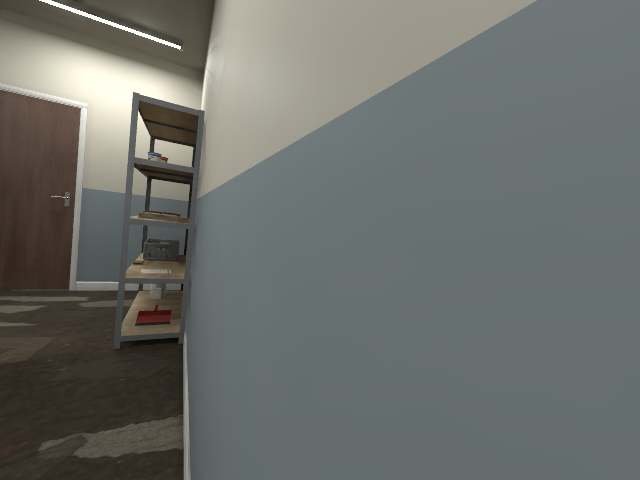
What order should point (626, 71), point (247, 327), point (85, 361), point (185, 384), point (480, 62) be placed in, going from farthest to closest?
point (85, 361), point (185, 384), point (247, 327), point (480, 62), point (626, 71)

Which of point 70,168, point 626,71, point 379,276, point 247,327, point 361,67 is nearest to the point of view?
point 626,71

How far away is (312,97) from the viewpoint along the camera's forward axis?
0.861ft

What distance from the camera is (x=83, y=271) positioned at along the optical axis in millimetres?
3117

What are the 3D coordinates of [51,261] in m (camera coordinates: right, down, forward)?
(-2.906, 0.233, 2.987)

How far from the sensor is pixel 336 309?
0.635 ft

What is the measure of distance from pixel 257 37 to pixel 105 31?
3.536 meters

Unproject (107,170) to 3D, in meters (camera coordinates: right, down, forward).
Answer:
(-2.400, -0.785, 3.117)

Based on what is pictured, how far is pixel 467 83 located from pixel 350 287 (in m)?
0.123

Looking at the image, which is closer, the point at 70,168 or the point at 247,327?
the point at 247,327

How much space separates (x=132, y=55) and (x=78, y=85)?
65.4 centimetres

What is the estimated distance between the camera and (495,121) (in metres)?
0.103

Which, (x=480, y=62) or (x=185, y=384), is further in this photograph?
(x=185, y=384)

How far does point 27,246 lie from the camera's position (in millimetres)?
2890

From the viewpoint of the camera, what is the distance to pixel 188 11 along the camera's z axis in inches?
93.91

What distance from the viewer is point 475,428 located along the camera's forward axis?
0.331ft

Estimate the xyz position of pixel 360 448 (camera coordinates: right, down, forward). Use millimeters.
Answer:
(23, 120, 158)

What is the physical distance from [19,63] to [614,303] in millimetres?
4401

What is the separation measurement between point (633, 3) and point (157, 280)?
2.383 m

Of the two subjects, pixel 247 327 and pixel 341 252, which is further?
pixel 247 327

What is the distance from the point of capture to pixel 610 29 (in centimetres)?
7.6

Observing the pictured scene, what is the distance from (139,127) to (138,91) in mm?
399

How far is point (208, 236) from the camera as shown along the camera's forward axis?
1117 millimetres
